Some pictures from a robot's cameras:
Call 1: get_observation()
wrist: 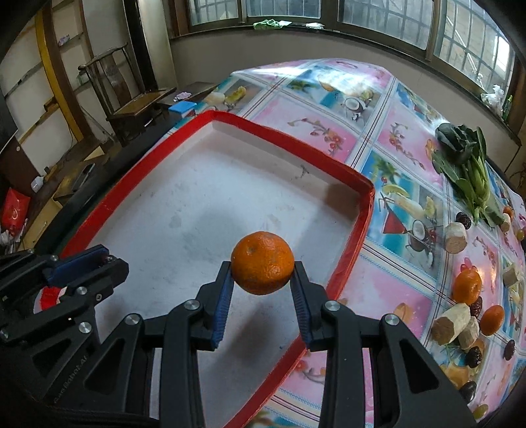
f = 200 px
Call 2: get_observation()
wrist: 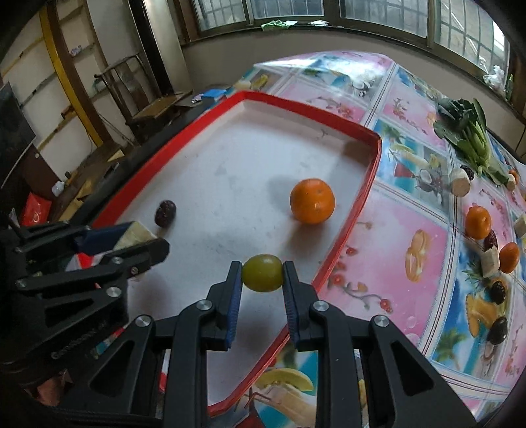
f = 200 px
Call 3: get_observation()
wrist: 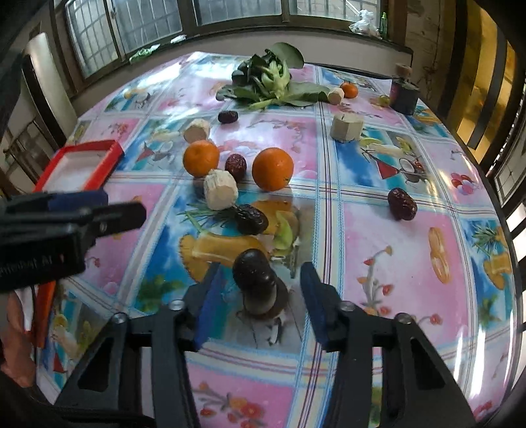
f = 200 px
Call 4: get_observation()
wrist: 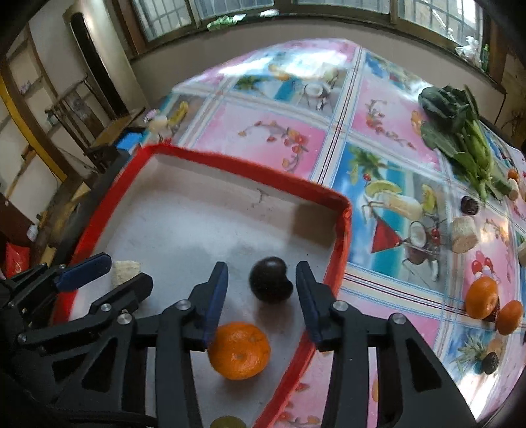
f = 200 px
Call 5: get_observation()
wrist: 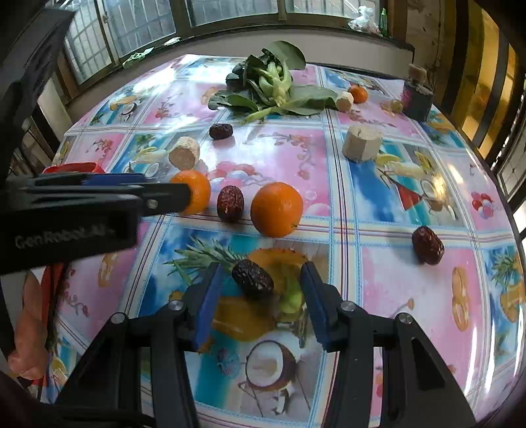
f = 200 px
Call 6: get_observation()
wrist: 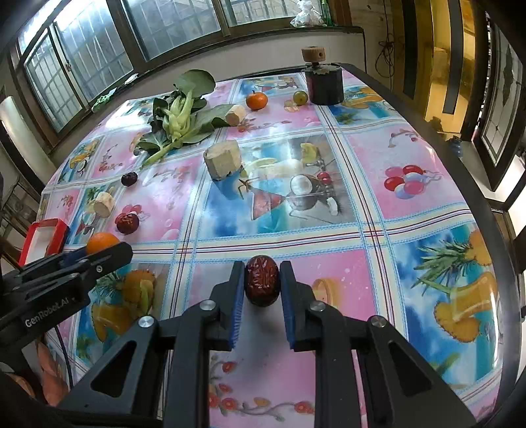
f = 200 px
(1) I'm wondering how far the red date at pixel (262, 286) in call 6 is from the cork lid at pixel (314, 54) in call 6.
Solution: Close to 278mm.
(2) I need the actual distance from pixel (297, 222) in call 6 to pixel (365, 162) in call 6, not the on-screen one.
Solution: My estimate is 90mm.
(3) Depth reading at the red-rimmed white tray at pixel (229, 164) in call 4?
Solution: 149mm or so.
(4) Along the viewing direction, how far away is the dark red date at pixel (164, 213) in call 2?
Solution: Approximately 161mm.
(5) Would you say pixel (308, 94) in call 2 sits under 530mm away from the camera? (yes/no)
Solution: yes
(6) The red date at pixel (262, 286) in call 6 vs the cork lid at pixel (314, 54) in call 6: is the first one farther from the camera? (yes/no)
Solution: no
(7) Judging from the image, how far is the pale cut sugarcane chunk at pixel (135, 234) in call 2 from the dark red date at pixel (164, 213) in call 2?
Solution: Roughly 40mm.
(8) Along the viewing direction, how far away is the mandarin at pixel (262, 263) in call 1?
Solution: Roughly 103mm from the viewpoint.
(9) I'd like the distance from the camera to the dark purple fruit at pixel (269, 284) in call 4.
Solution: Somewhere near 106mm.
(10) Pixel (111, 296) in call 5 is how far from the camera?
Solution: Roughly 119mm.
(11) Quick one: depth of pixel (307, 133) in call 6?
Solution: I'd say 209mm.
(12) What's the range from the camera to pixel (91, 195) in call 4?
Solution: I'd say 220mm.
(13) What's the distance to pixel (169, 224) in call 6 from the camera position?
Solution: The camera is 173mm from pixel (169, 224) in call 6.
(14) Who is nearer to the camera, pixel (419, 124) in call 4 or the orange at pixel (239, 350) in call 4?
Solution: The orange at pixel (239, 350) in call 4 is closer to the camera.
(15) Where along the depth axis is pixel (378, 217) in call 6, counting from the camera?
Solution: Approximately 129mm.
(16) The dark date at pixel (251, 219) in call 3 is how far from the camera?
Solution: I'd say 138mm.
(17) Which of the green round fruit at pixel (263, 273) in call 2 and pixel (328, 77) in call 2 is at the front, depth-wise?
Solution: Pretty sure it's the green round fruit at pixel (263, 273) in call 2.
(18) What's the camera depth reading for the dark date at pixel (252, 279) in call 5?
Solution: 108mm, roughly.
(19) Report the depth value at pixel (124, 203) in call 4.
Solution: About 165mm.
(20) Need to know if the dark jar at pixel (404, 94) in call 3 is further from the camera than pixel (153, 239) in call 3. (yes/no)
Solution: yes
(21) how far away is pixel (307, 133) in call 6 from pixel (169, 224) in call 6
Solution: 173mm
